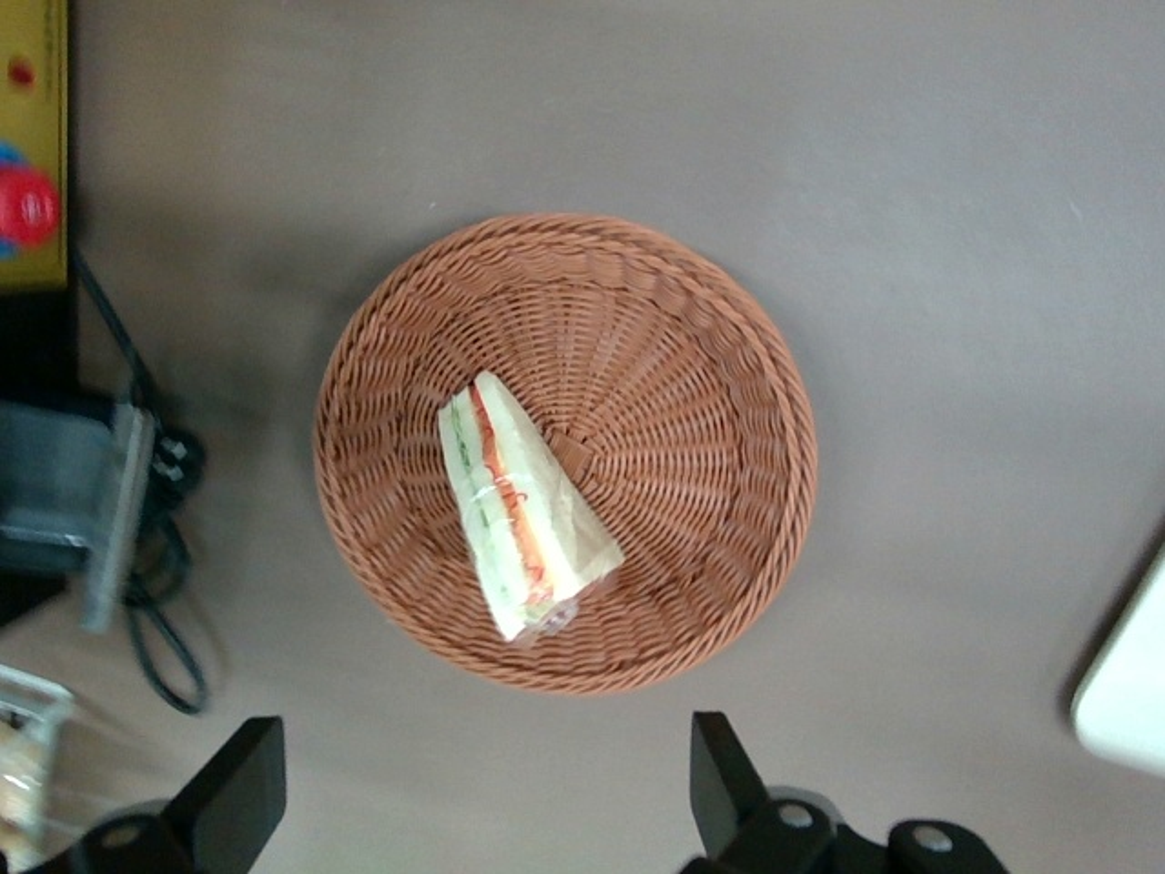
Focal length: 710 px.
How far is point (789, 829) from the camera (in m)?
0.102
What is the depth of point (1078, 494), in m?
0.435
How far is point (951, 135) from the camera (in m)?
0.383
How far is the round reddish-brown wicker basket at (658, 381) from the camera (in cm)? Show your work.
Actual size ≈ 28.9 cm
Edge pixels: (315, 454), (814, 454)
Size in the image = 814 − 315 = 499 px
Distance from the camera = focal length × actual size ÷ size in the image = 710 × 28.9 ÷ 499 = 41.1 cm
